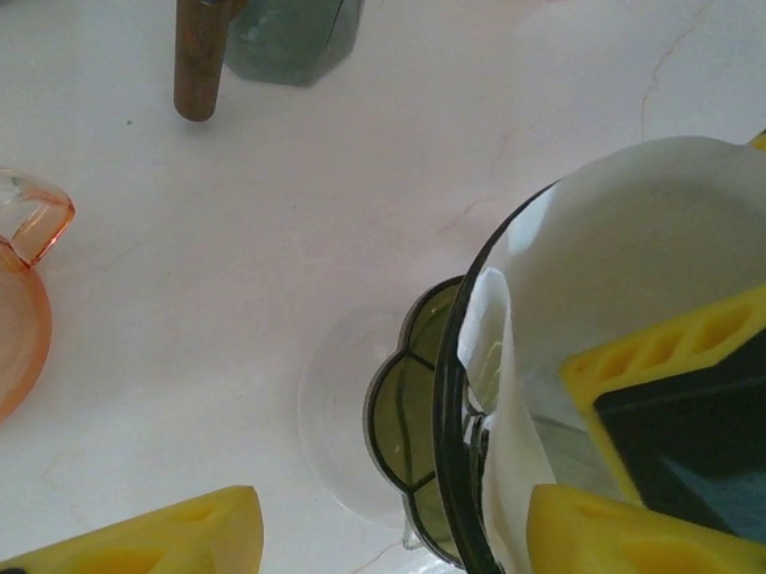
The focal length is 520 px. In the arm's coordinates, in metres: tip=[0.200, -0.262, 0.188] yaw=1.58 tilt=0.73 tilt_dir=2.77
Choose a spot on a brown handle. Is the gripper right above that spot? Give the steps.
Brown handle: at (202, 19)
Going straight down, the gripper lands at: (285, 462)
Offset right in the image ≈ -0.046 m
Offset up in the image ≈ 0.168 m
Image right, in the arm's axes = (cos(yaw), sin(yaw)) = (cos(1.58), sin(1.58)) = (-0.009, 1.000)
Image up, in the arm's axes = (-sin(yaw), cos(yaw)) = (-1.000, -0.009)
Move = offset right · image right + offset up · image up = -0.046 · (-0.009, 1.000) + 0.168 · (-1.000, -0.009) = (-0.168, -0.048) m
Target = tip + move = (0.200, -0.262) + (-0.168, -0.048) = (0.032, -0.310) m
Length of the move = √((-0.168)² + (-0.048)²) = 0.175 m
Lined up (within 0.02 m)? 0.175 ≥ 0.02, so no
